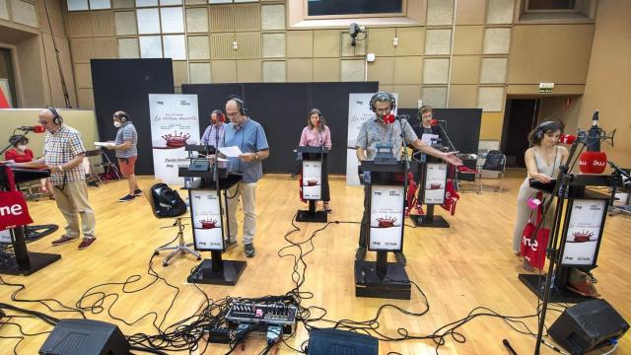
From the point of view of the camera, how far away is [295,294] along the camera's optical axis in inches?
110

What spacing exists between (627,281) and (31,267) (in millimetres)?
6207

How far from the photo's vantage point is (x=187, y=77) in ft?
27.3

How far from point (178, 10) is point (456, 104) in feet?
25.1

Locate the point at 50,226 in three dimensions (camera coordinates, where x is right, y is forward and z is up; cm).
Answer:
(-390, 447, -72)

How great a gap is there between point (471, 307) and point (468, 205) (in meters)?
3.46

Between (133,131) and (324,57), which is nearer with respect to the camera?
(133,131)

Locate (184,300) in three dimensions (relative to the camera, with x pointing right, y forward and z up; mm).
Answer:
(-1176, 2736, -1105)

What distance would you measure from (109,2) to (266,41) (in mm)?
4340

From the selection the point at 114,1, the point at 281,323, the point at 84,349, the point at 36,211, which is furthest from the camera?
the point at 114,1

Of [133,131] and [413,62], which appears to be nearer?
[133,131]

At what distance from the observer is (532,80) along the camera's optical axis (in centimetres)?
752

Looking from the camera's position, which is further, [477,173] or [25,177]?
[477,173]

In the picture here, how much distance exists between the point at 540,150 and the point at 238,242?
11.7 feet

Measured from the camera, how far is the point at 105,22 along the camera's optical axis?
8.26m

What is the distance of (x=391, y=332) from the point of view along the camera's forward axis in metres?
2.33

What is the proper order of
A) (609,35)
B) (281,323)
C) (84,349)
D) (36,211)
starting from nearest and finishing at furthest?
(84,349) → (281,323) → (36,211) → (609,35)

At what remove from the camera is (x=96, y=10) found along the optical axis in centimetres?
820

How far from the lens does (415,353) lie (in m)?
2.13

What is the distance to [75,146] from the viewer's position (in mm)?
3504

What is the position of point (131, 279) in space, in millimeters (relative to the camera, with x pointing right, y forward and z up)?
(-1872, 3094, -1039)

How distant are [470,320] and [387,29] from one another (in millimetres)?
7138

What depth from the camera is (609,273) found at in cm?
326
